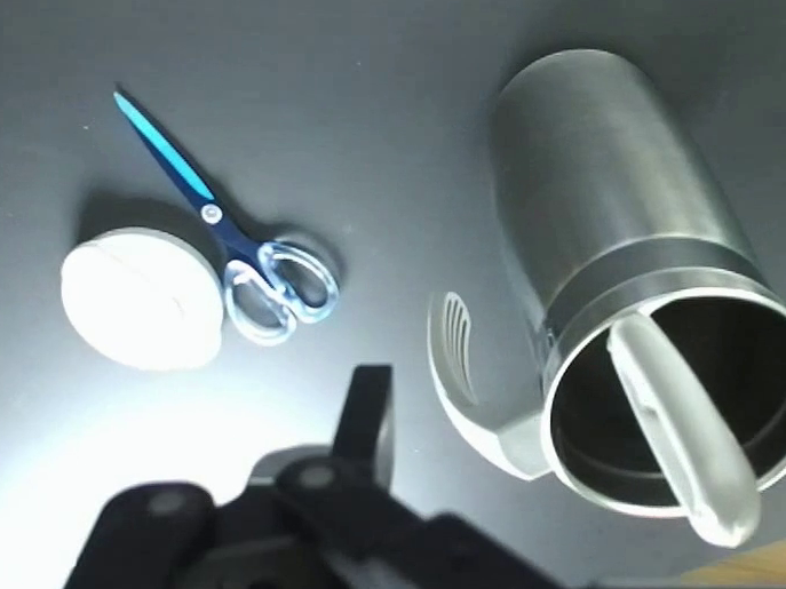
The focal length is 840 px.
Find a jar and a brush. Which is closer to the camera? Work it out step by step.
Jar: pixel (622, 186), depth ≈ 28.6 cm
Brush: pixel (689, 431), depth ≈ 18.0 cm
Compare the depths: 18.0 < 28.6
Answer: brush
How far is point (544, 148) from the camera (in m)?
0.337
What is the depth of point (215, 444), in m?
0.549
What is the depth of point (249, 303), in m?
0.492
